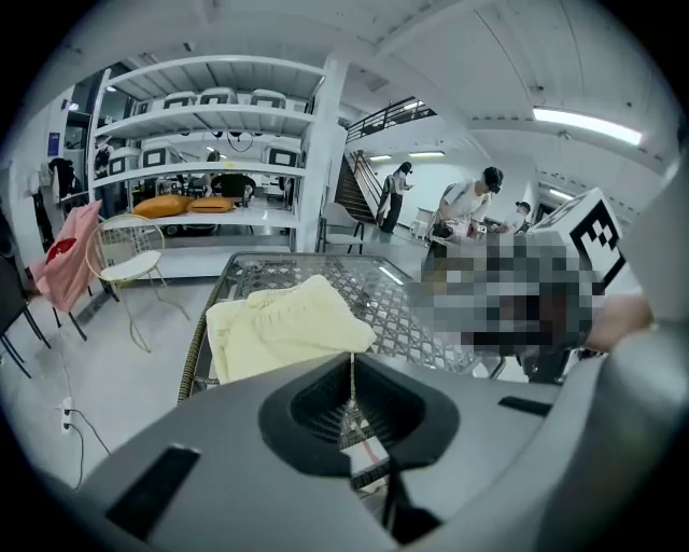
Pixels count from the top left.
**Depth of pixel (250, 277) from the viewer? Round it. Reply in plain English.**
Along the camera's viewing axis, pixel (250, 277) is 17 in out.

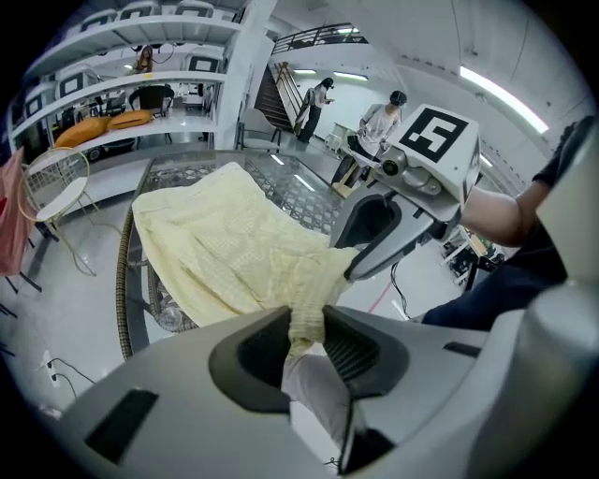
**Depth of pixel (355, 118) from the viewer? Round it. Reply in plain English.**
Along the camera's viewing axis, pixel (355, 118) is 126 in out.

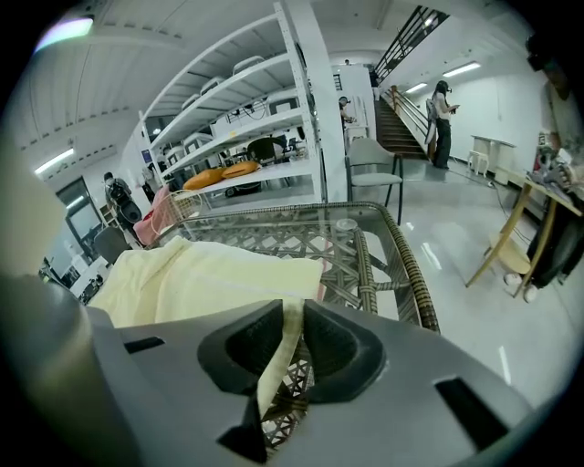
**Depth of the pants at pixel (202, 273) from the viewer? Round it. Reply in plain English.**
Along the camera's viewing axis, the pants at pixel (202, 273) is 6 in out.

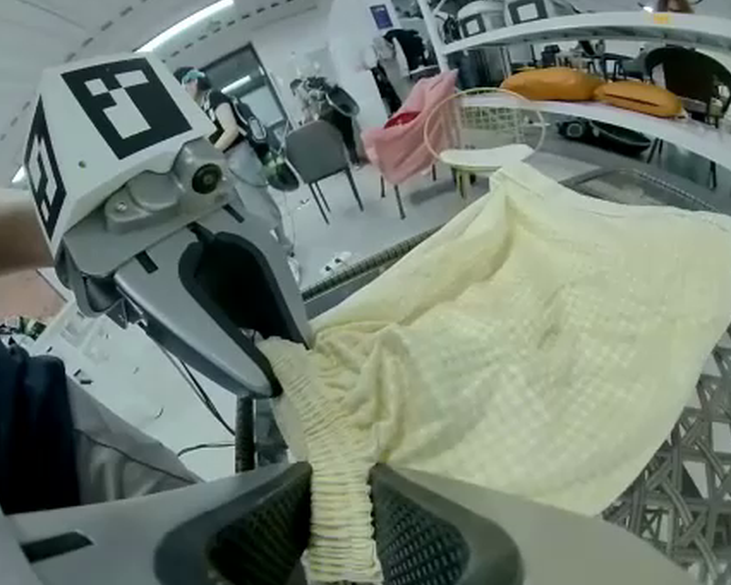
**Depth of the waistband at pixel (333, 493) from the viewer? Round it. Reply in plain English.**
Along the camera's viewing axis, the waistband at pixel (333, 493) is 3 in out.

